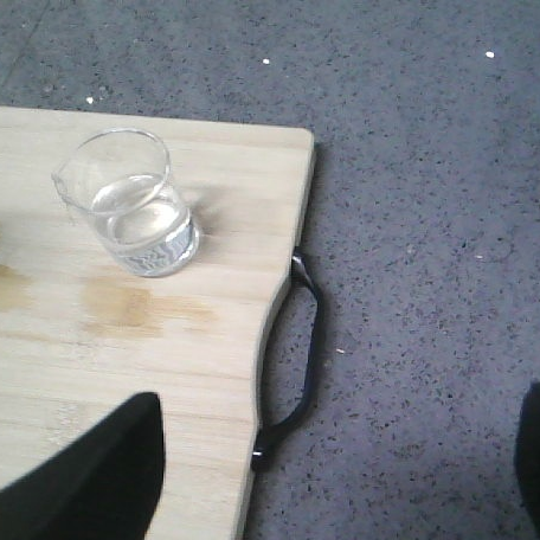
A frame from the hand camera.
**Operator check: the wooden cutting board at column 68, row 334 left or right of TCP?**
left

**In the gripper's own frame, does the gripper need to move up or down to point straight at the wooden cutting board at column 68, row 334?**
down

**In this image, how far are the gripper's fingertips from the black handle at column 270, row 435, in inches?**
5.9 inches

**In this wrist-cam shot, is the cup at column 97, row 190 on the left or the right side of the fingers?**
left

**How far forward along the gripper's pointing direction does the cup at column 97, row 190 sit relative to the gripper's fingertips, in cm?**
16.6 centimeters

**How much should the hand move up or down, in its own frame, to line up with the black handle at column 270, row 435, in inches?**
down 3.4 inches

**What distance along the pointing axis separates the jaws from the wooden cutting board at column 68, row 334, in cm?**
15.8 centimeters

